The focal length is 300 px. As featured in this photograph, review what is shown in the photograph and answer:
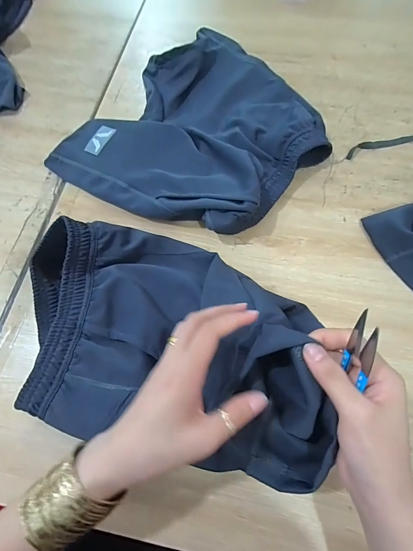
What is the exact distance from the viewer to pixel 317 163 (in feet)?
1.54

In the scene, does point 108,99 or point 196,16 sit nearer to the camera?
point 108,99

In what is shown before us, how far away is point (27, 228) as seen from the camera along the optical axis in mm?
446

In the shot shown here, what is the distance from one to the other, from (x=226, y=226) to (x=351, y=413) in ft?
0.83

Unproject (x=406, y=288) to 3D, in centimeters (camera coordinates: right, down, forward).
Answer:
(25.8, 1.6, 39.2)

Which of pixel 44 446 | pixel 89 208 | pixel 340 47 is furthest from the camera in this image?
pixel 340 47

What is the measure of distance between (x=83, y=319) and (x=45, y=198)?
224 mm

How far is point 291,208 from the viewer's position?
1.458 ft

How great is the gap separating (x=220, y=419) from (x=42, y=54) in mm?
726

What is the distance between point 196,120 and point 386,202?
1.050ft

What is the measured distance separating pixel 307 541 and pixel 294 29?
0.82 m

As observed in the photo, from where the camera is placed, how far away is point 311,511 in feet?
1.01

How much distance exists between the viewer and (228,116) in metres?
0.50

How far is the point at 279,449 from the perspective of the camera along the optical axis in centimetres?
27.2

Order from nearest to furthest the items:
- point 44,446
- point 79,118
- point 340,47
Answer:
point 44,446
point 79,118
point 340,47

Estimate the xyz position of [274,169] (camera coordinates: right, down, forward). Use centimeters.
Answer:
(10.2, -15.8, 45.3)

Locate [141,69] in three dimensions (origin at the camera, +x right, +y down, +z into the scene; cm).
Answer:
(-12.1, -38.1, 56.4)

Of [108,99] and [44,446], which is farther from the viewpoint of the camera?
[108,99]

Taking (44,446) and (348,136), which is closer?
(44,446)

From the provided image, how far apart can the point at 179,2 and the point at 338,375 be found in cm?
77.6

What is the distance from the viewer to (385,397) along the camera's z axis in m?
0.21

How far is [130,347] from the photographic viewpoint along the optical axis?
0.33 m

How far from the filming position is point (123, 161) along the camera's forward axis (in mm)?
464
